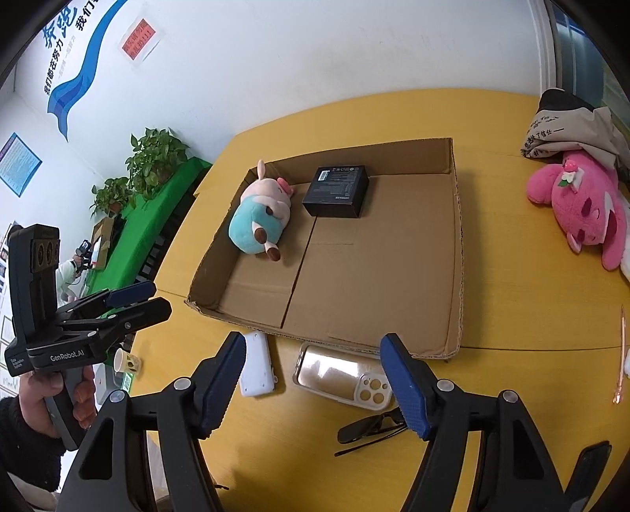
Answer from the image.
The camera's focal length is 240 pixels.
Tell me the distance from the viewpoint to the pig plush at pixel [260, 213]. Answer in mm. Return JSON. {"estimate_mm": 399}
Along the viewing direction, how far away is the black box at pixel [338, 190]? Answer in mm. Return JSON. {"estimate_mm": 403}
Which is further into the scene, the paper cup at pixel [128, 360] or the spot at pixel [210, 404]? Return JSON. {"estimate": "paper cup at pixel [128, 360]"}
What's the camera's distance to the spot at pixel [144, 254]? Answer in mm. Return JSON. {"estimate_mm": 935}
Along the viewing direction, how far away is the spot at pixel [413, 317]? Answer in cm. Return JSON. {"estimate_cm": 29.7}
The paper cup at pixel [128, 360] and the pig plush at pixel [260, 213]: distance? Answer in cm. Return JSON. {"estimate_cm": 53.2}
